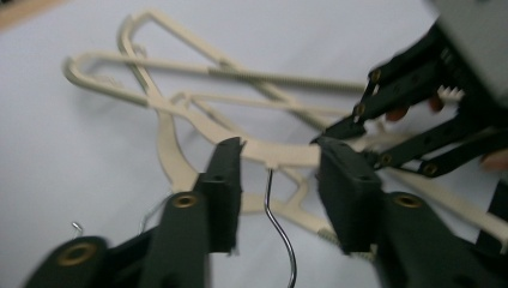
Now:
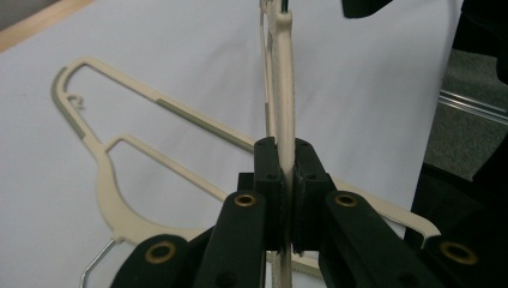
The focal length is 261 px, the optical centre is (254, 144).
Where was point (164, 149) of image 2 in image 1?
[225, 111]
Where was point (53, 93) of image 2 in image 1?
[119, 40]
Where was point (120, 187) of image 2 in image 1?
[180, 142]
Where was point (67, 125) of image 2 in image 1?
[131, 74]
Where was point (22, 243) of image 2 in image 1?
[88, 180]
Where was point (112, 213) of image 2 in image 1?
[171, 166]
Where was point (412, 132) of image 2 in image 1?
hidden
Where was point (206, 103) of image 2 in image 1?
[270, 70]
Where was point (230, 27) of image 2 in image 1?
out of view
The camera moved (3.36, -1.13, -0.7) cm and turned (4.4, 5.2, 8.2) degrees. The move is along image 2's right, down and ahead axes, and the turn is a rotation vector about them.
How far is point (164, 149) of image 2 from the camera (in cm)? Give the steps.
In image 1: (225, 111)
Lens distortion: small
With the camera's turn undone = (225, 111) rotated by (-4.4, -5.2, -8.2) degrees = (198, 137)
Shift in x = 198 - 164 = 34 px
Pixels from centre = 198 - 254 = -56 px
Depth = (focal length * move right - pixels from centre * move ahead) / shift = (261 * 3.36 - (-56) * (-0.7)) / 34 = (876.96 - 39.2) / 34 = 837.76 / 34 = 24.6 cm
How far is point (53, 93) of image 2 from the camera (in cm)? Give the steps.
In image 1: (119, 40)
Lens distortion: small
With the camera's turn undone = (119, 40) rotated by (-4.4, -5.2, -8.2) degrees = (79, 80)
Shift in x = 79 - 53 = 26 px
Pixels from centre = 79 - 254 = -175 px
Depth = (focal length * move right - pixels from centre * move ahead) / shift = (261 * 3.36 - (-175) * (-0.7)) / 26 = (876.96 - 122.5) / 26 = 754.46 / 26 = 29.0 cm
